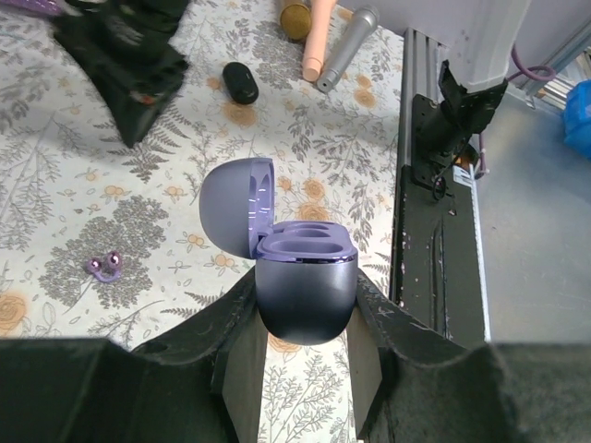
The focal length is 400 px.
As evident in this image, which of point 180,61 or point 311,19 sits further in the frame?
point 311,19

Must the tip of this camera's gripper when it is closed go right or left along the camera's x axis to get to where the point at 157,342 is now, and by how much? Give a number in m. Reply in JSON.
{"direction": "left", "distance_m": 0.031}

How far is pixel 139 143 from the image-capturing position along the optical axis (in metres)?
0.452

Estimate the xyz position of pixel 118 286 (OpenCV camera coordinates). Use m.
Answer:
(-0.161, 0.060, 0.368)

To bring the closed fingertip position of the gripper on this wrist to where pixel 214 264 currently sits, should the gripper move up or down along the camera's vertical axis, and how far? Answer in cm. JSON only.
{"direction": "down", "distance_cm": 2.4}

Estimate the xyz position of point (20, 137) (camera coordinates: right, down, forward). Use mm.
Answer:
(-275, -85, 408)

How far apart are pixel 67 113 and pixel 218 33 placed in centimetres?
25.7

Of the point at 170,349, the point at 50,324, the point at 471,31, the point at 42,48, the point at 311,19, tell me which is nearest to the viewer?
the point at 170,349

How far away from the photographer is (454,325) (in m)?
0.469

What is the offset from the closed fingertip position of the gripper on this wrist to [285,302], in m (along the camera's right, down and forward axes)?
(-0.007, -0.001, -0.052)

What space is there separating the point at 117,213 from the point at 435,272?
377 mm

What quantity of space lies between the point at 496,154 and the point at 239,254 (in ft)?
2.290

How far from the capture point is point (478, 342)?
468 millimetres

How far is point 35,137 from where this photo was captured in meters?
0.414

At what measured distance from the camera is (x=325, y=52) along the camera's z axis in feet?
2.140

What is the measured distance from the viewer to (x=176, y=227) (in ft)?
1.364

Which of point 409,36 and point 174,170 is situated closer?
point 174,170

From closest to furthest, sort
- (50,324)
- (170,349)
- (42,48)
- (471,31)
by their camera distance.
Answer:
(170,349) → (50,324) → (471,31) → (42,48)

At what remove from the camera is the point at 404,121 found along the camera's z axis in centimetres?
64.1

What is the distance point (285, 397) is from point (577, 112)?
806 mm

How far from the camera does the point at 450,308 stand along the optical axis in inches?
18.84

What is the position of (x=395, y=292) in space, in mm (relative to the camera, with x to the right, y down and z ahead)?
(122, 86, 479)

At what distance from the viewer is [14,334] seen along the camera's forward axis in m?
0.324

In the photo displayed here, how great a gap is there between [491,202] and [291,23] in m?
0.420

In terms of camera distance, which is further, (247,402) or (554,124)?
(554,124)

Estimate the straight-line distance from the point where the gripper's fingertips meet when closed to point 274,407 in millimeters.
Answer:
260

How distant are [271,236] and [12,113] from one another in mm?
435
